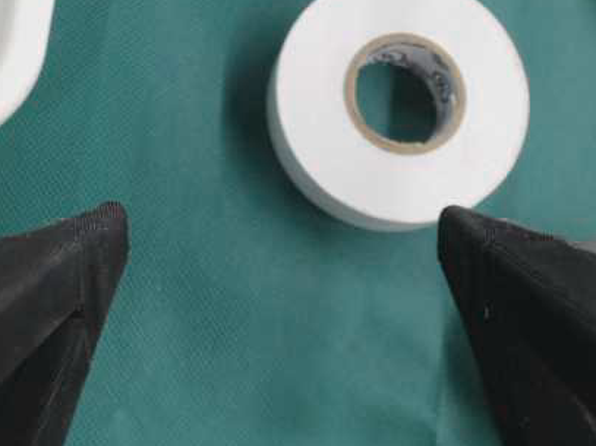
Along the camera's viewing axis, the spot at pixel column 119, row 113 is 268 millimeters out.
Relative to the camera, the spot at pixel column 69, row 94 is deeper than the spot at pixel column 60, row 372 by 128 millimeters.
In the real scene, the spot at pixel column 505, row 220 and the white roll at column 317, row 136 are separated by 68 millimeters, point to point.
